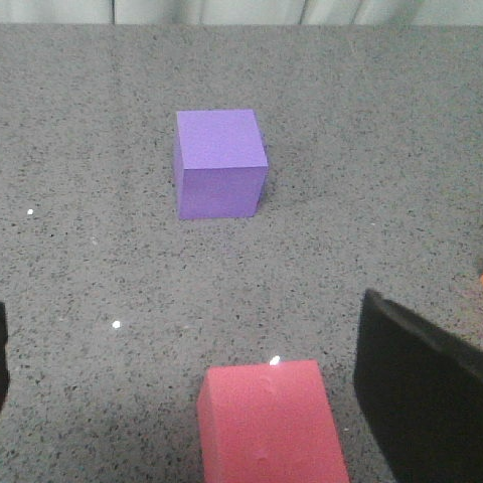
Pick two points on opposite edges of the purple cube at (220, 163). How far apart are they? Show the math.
Actual size ≈ 8.3 cm
Opposite edges: (219, 110), (222, 218)
Size in pixels = sqrt((222 - 219)^2 + (218 - 110)^2) = 108 px
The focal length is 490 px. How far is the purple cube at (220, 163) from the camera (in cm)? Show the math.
Distance from the camera = focal length * actual size / size in pixels = 490 * 8.3 / 108 = 37.7 cm
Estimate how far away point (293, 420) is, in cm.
24.7
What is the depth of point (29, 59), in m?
0.51
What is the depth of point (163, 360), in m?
0.32
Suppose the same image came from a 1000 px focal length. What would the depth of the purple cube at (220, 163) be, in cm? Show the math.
Distance from the camera = focal length * actual size / size in pixels = 1000 * 8.3 / 108 = 76.9 cm
